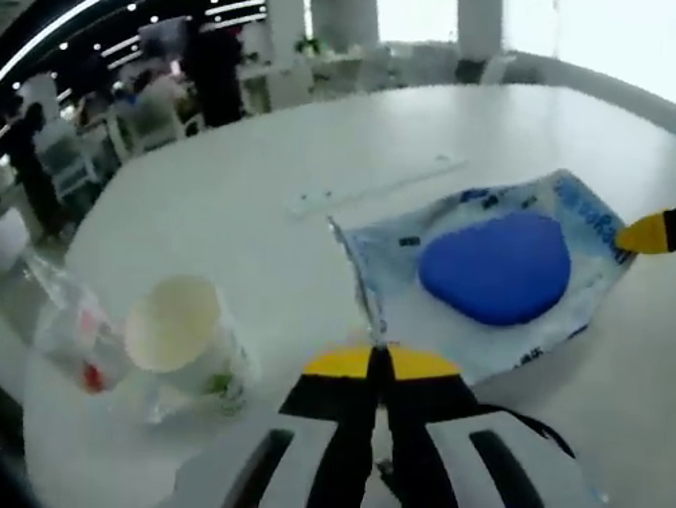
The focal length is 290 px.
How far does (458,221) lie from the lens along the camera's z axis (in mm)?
186

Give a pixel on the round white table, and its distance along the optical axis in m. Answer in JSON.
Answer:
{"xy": [274, 179], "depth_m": 0.428}

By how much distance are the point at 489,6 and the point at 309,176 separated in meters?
2.857

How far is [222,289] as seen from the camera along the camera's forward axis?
265mm

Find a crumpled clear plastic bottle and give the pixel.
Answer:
(66,313)

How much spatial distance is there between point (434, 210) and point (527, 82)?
8.808 ft

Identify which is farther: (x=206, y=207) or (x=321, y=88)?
(x=321, y=88)

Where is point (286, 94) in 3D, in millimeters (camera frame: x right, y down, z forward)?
(-574, -1606, 2583)

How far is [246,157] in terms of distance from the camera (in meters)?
0.519

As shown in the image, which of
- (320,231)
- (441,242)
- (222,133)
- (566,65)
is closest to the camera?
(441,242)

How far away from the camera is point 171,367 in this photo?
122mm

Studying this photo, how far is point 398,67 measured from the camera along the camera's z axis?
223.0 centimetres

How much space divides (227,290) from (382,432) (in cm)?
18.7

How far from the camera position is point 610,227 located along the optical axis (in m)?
0.134

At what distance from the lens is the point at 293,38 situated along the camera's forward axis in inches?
163.05

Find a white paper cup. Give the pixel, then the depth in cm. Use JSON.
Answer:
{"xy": [187, 340], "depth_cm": 13.8}

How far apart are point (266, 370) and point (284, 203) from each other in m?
0.230

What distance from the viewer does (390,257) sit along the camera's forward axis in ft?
0.524

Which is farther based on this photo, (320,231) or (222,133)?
(222,133)

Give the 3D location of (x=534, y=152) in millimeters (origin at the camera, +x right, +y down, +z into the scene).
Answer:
(364, -185, 418)
